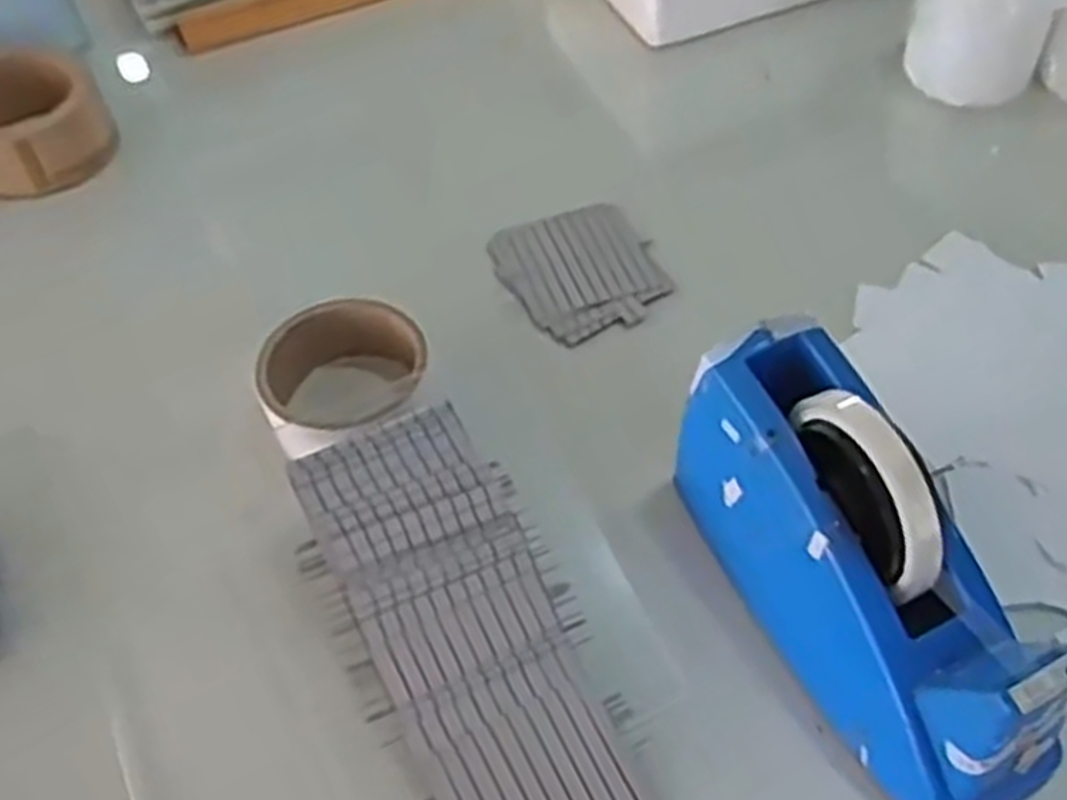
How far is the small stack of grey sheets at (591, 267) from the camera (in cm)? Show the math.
Edge pixels: (511, 297), (650, 246)
True size ≈ 8.8 cm
Size in pixels = √((650 − 511)² + (297 − 246)²) = 148 px
Focal length ≈ 1060 px
Depth = focal length × true size ÷ size in pixels = 1060 × 8.8 ÷ 148 = 63.0 cm
